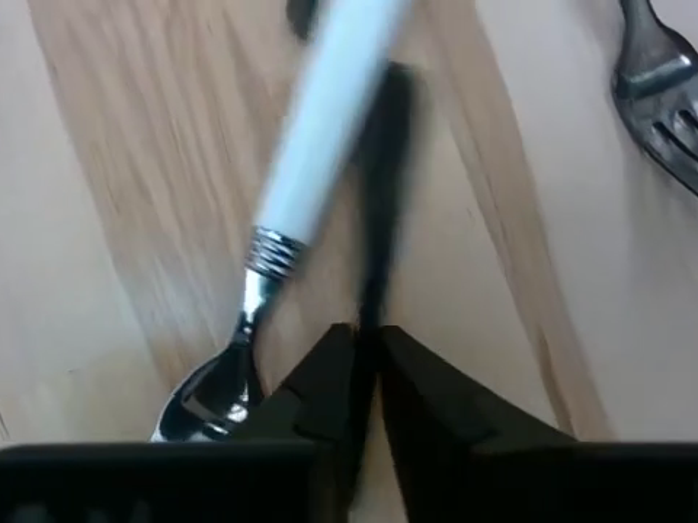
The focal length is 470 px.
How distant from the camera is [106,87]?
3.77 inches

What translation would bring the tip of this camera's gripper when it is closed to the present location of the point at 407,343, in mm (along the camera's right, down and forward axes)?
(8, -4, -15)

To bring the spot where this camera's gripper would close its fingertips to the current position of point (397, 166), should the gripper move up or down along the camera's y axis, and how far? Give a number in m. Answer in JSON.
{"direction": "up", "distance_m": 0.040}

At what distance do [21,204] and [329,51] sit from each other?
72 millimetres

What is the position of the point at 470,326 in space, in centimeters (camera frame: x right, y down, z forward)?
(2.5, 1.4, 9.9)

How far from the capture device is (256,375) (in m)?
0.097

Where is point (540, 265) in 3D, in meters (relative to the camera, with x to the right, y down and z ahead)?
(0.040, 0.001, 0.100)

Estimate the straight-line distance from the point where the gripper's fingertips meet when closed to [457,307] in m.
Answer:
0.024

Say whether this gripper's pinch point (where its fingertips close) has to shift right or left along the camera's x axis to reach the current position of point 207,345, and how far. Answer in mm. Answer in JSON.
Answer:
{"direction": "left", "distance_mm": 33}

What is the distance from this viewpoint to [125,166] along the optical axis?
9.6cm

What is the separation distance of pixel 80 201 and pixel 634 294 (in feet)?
0.382

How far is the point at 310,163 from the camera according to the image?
0.316 ft

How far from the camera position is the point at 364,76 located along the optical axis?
0.098 metres

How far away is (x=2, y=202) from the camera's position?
9.4 cm

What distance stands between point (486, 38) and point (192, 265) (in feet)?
0.255

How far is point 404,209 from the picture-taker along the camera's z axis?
0.100 meters

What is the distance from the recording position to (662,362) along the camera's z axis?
3.91 inches

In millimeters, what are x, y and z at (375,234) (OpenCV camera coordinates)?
(5, -6, 99)

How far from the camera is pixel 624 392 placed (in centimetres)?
9.9

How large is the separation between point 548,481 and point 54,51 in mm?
115

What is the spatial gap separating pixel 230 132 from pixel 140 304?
4.0cm

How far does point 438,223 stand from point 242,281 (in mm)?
43
